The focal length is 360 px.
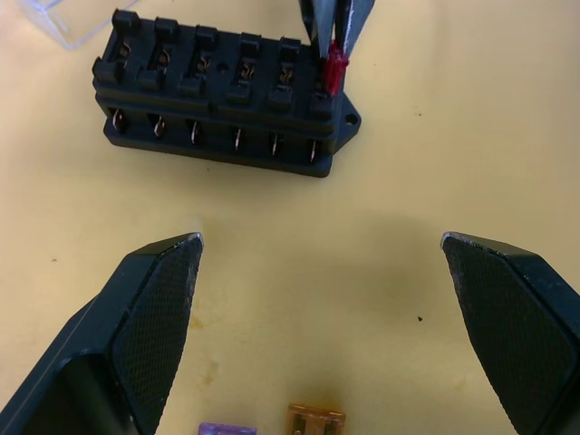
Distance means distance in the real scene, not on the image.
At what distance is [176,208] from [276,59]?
0.06 m

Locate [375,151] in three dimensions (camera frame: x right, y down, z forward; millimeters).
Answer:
(32, -24, 132)

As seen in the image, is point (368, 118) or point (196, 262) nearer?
point (196, 262)

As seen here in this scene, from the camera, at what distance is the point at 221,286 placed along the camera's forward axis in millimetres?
116

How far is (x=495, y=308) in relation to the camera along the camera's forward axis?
0.254 feet

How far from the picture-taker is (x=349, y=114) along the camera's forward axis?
0.13 metres

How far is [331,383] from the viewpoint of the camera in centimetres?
10.7

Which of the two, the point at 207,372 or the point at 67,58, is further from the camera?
the point at 67,58

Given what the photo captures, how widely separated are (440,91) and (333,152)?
0.05 meters

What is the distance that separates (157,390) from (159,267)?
0.080 ft

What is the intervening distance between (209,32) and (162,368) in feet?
0.32

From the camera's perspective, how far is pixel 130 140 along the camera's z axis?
0.12 metres

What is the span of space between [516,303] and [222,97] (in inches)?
3.73

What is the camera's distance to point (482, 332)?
8.2 cm

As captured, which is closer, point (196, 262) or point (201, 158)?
point (196, 262)

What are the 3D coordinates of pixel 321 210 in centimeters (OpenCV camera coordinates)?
(1.1, -0.2, 12.5)

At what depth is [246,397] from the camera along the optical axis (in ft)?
0.35

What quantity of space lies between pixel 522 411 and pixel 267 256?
7.7 cm

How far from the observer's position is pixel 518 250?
0.08 meters

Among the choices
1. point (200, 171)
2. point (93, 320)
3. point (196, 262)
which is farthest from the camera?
point (200, 171)

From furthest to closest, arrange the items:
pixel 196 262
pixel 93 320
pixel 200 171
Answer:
pixel 200 171
pixel 196 262
pixel 93 320

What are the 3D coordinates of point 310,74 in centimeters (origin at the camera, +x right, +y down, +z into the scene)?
(0.6, -4.5, 11.3)

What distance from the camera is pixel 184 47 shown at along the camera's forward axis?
0.12 meters
